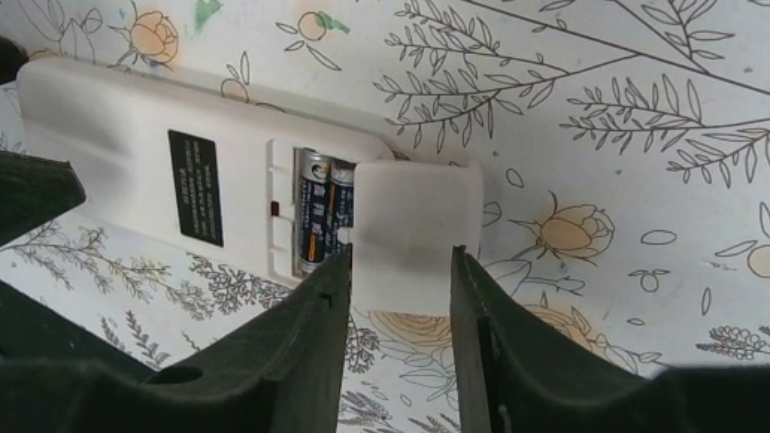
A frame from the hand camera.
How far does the hand need to go straight ahead to be even with the white bay cover seen at x=412, y=208 (m)? Return JSON.
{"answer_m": 0.016}
How far do the fingertips need to slide left or right to match up with the white bay cover seen at x=412, y=208 (m)? Return JSON. Use signs: + is right.
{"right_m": 0.003}
